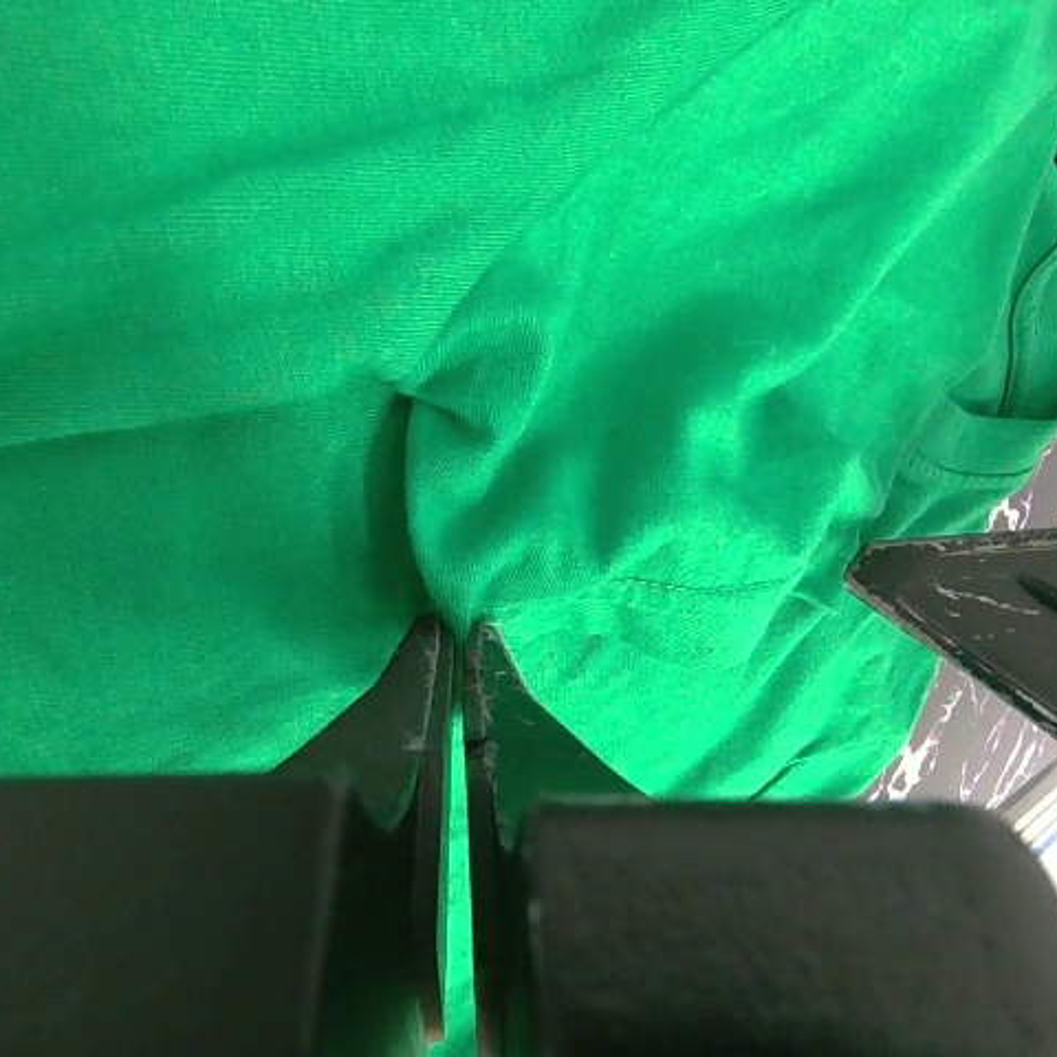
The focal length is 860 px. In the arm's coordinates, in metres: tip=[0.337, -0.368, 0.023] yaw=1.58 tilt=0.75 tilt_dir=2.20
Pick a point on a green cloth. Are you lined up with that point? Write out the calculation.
Green cloth: at (216, 340)
Where the gripper would land if lowered vertically: (436, 629)
Gap right in the image ≈ -0.035 m
Gap up in the image ≈ 0.057 m
Image right, in the arm's axes = (cos(yaw), sin(yaw)) = (cos(1.58), sin(1.58)) = (-0.009, 1.000)
Image up, in the arm's axes = (-sin(yaw), cos(yaw)) = (-1.000, -0.009)
Move = gap right × image right + gap up × image up = -0.035 × (-0.009, 1.000) + 0.057 × (-1.000, -0.009) = (-0.057, -0.036) m
Goal = tip + move = (0.337, -0.368) + (-0.057, -0.036) = (0.280, -0.404) m
Length of the move = √((-0.057)² + (-0.036)²) = 0.067 m
Lined up (within 0.02 m)? 0.067 ≥ 0.02, so no
